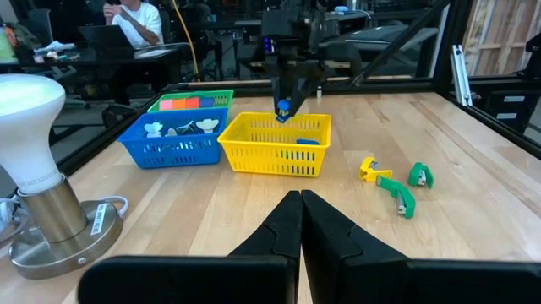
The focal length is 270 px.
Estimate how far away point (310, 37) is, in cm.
37.3
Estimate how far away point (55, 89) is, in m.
0.23
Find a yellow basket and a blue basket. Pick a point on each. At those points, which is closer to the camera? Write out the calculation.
Yellow basket: at (284, 154), depth: about 36.8 cm
Blue basket: at (194, 149), depth: about 40.8 cm
Compare the depths: 36.8 < 40.8
Closer: yellow basket
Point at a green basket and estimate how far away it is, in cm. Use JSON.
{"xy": [222, 96], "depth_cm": 58.4}
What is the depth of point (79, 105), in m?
3.78
